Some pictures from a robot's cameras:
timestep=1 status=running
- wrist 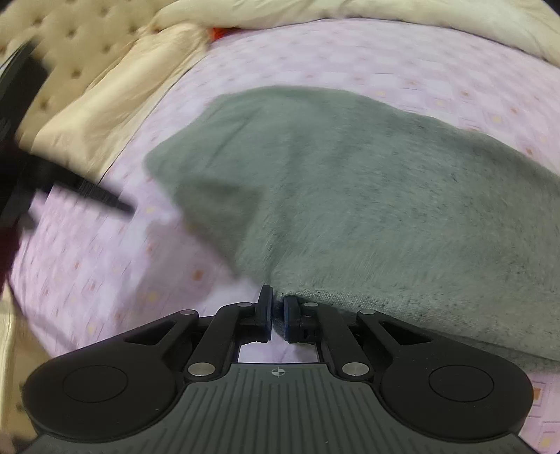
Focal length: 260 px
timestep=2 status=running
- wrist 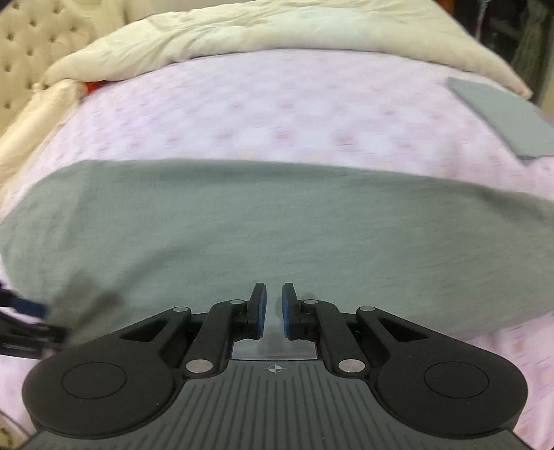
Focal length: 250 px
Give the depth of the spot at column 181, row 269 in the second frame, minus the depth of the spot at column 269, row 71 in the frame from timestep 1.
-15.7 cm
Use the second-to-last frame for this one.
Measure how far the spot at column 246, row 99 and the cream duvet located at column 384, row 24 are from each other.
Approx. 41.5 cm
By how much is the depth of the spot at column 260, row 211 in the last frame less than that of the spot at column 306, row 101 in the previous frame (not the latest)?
4.4 cm
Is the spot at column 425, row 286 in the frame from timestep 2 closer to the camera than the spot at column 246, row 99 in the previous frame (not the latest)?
Yes
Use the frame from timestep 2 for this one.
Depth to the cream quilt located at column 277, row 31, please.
Approx. 51.1 cm
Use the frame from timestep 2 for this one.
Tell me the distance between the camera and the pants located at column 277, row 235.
Approx. 21.3 cm
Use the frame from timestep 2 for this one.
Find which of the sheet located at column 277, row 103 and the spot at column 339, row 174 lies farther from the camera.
The sheet located at column 277, row 103
